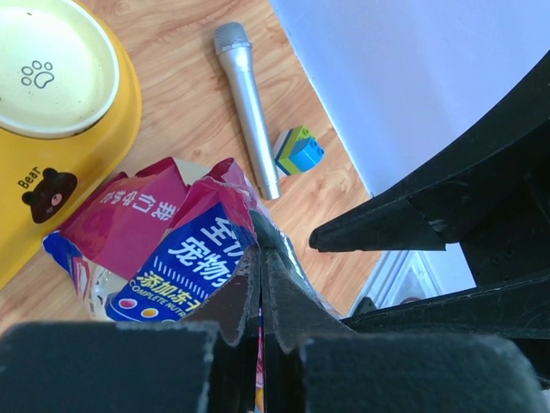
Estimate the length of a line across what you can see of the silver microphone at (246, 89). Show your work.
Actual size ≈ 22.9 cm
Edges: (226, 24), (279, 195)
Size in the image = √((279 - 226)² + (195 - 24)²) = 179 px
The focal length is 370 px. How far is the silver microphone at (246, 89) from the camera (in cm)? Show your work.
Distance from the camera = focal length × actual size / size in the image = 370 × 22.9 / 179 = 47.3 cm
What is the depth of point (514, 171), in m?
0.138
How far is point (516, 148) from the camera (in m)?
0.129
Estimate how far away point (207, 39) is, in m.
0.489
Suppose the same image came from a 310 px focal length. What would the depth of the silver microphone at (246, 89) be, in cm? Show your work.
Distance from the camera = focal length × actual size / size in the image = 310 × 22.9 / 179 = 39.7 cm
